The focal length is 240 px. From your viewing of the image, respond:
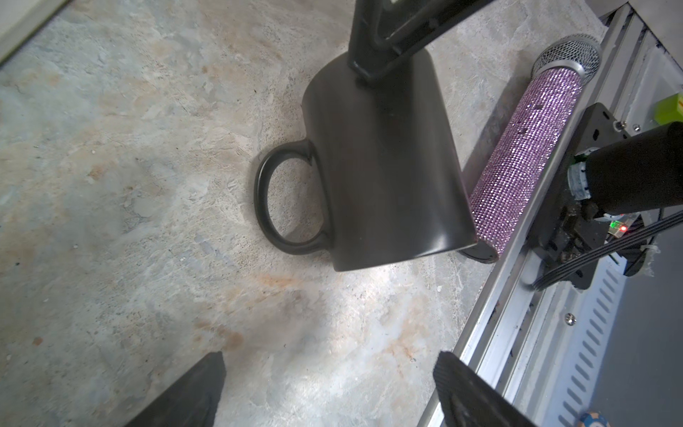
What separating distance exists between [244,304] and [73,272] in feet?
0.296

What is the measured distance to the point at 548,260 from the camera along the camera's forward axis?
0.219 m

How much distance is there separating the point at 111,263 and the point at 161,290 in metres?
0.029

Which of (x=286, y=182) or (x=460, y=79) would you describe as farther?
(x=460, y=79)

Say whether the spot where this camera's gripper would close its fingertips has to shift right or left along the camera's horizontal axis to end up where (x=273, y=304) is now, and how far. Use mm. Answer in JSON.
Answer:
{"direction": "left", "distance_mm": 37}

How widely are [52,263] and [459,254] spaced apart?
0.871 feet

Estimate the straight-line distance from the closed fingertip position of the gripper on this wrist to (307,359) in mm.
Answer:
67

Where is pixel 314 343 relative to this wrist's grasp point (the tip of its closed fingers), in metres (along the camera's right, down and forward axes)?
(-0.011, 0.023, 0.061)

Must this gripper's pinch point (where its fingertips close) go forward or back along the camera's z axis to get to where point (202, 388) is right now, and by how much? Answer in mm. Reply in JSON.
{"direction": "back", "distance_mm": 20}

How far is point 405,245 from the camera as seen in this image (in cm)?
11.9

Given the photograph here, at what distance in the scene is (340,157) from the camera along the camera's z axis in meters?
0.133

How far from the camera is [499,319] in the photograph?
199 millimetres

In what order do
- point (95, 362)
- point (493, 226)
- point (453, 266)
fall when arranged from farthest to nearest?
point (453, 266) → point (493, 226) → point (95, 362)

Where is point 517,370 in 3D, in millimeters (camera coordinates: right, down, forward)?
(152, 112, 194)

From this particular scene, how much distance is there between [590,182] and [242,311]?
0.317 meters

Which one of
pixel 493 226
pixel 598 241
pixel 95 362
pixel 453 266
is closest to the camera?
pixel 95 362

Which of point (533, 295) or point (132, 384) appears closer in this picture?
point (132, 384)

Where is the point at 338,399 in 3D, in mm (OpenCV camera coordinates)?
(5, 106, 155)

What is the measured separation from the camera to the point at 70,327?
0.406 feet

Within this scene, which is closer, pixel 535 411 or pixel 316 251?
pixel 316 251

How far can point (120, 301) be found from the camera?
131mm

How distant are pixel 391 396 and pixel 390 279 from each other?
0.244 feet

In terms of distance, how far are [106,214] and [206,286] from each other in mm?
67

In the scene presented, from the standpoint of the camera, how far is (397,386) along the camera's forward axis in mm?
167

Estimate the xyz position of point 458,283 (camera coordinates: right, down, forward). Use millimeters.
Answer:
(104, 46, 196)

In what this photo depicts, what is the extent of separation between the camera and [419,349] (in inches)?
6.95

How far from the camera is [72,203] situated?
132 mm
